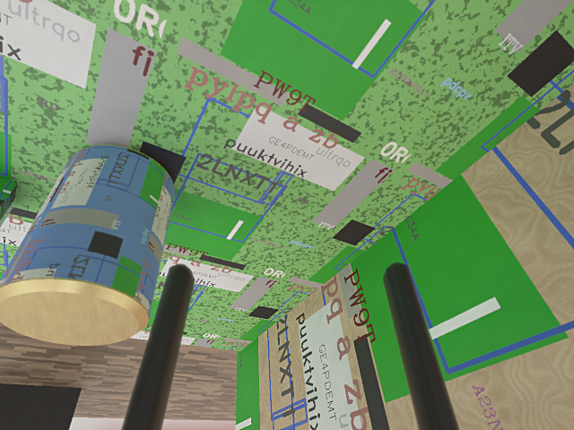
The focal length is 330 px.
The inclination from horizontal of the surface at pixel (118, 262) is 90 deg.
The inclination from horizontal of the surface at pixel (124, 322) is 0 deg.
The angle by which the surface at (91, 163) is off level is 90 deg.
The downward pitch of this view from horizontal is 42 deg.
